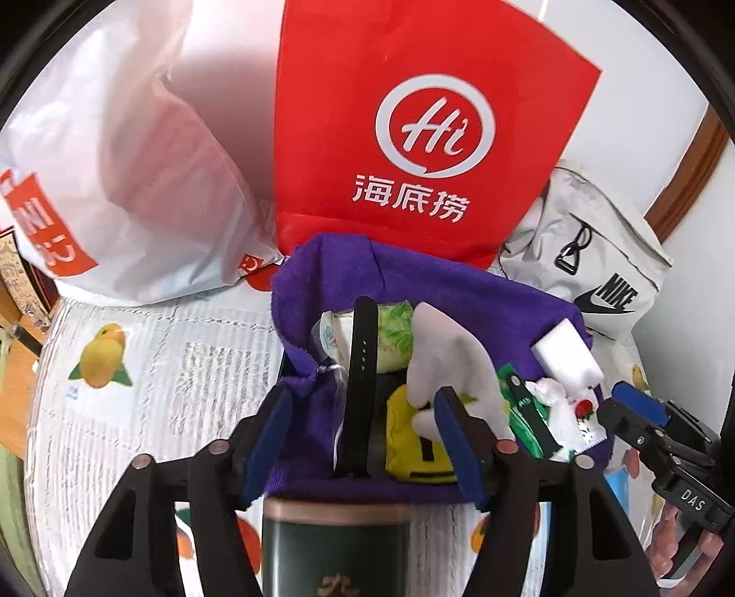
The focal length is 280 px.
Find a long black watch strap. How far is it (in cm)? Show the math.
Position in the image: (360, 368)
Edges: (347, 386), (375, 388)
Size in pixels = √((375 − 347)² + (388 − 386)²) = 28 px
Real size ≈ 1.9 cm
Depth = focal length × real size ÷ size in pixels = 280 × 1.9 ÷ 28 = 19.0 cm
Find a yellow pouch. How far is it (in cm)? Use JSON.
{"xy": [409, 441], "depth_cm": 17.4}
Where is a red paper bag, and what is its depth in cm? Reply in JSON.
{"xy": [414, 137], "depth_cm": 16.6}
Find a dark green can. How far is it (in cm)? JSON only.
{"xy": [335, 546], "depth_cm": 10.7}
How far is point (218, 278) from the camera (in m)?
0.216
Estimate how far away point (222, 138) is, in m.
0.236
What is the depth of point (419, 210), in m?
0.225
